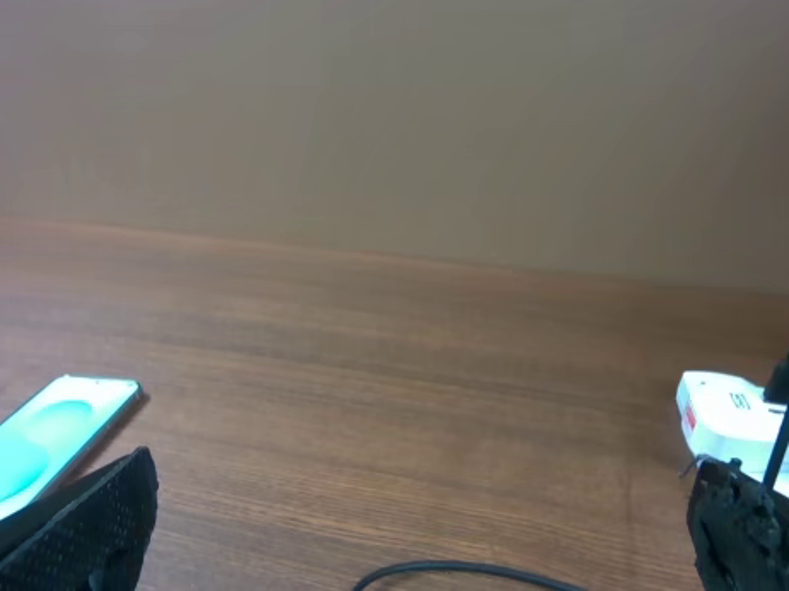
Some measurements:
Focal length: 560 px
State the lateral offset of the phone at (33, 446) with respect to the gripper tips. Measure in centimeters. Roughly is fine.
left: 24
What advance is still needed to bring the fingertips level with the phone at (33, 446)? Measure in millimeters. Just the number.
194
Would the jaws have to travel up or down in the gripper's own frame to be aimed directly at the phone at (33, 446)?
down
